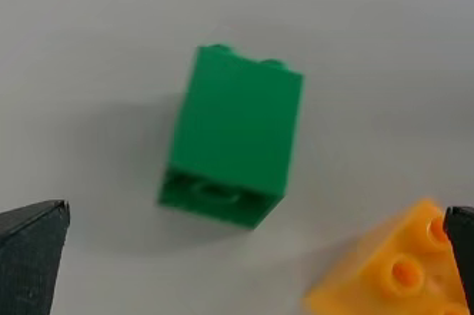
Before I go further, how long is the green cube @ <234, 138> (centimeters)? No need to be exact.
5 cm
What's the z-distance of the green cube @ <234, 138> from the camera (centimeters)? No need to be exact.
15 cm
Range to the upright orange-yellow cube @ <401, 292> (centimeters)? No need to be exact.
13 cm
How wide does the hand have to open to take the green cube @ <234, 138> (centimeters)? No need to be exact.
3 cm
